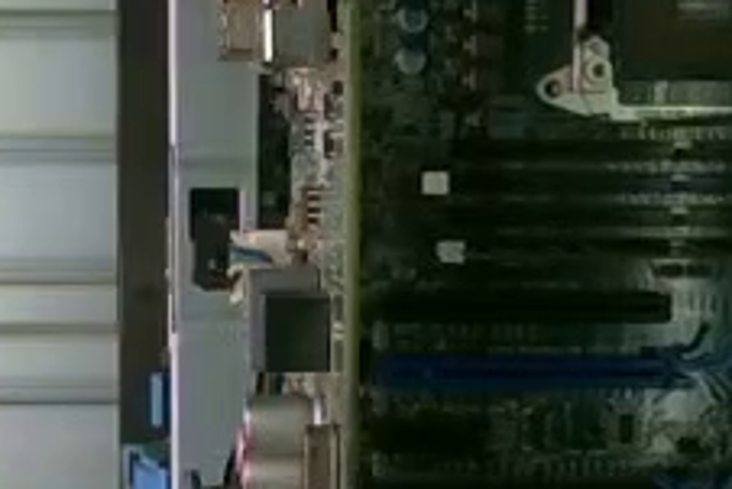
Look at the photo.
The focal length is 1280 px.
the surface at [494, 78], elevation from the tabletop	1.6 centimetres
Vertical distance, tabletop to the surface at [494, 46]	1.7 centimetres
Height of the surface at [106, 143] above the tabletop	0.0 centimetres
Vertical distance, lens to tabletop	40.7 centimetres
